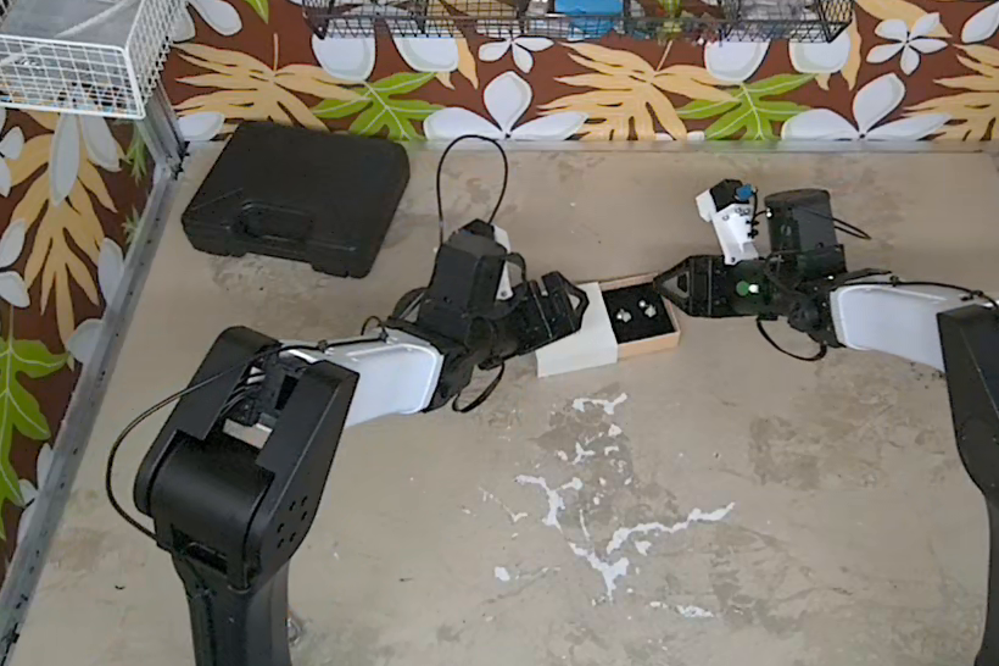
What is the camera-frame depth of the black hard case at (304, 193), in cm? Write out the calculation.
Real span ≈ 24.9 cm
Edges: (206, 175), (402, 211)
Apparent span = √((402 - 206)² + (211 - 175)²) = 199 px
Focal length ≈ 890 px
Depth = focal length · real span / apparent span = 890 · 24.9 / 199 = 111.4 cm
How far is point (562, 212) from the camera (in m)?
1.164
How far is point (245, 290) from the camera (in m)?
1.084
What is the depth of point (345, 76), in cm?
118.6
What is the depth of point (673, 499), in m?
0.919
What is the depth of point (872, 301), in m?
0.728
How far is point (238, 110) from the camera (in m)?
1.232
